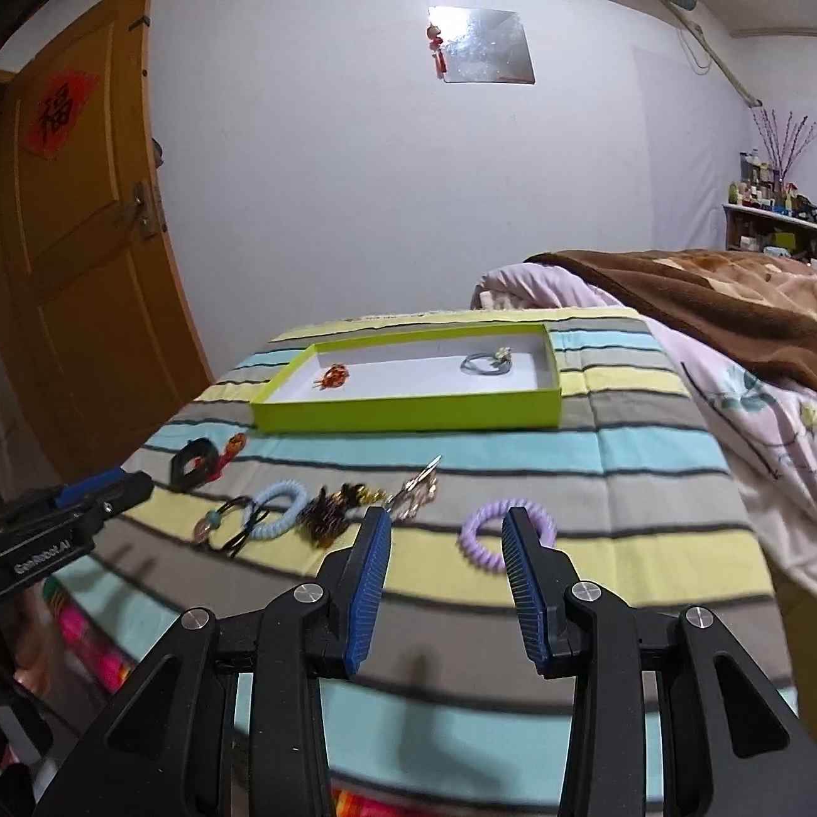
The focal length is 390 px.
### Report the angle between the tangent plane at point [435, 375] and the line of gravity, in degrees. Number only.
89

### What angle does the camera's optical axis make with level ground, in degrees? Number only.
30

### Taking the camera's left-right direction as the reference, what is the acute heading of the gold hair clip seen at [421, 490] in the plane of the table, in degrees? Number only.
41

